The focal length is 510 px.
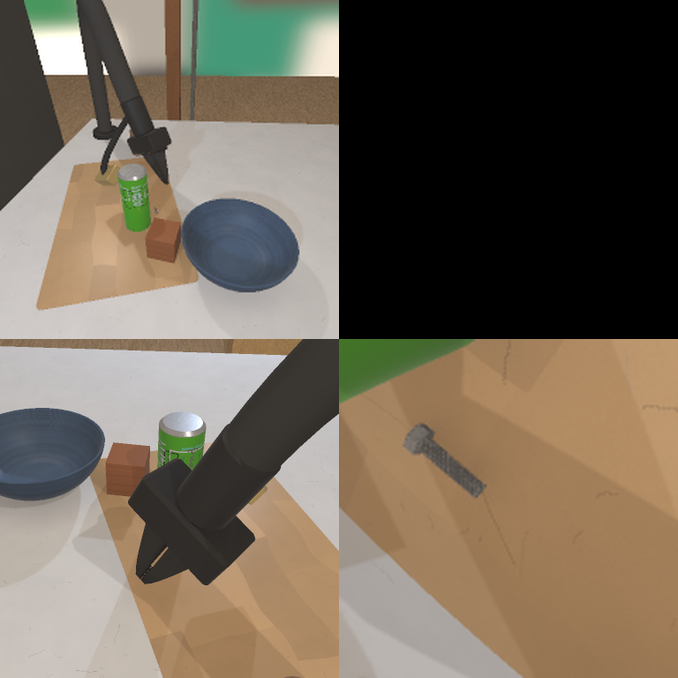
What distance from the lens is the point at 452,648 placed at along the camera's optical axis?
158 mm

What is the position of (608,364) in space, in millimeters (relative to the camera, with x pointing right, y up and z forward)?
(17, 25, 84)

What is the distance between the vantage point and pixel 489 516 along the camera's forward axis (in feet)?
0.386

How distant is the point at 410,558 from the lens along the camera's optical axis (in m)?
0.144

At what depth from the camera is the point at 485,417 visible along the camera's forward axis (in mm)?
104

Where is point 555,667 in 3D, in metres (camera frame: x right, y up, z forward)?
(0.012, -0.043, 0.134)

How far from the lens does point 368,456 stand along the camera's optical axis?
13.1 cm

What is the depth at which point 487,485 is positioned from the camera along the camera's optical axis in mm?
113

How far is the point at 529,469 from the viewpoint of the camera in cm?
10.5

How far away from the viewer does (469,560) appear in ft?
0.426

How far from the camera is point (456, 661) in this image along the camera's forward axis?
0.161 meters
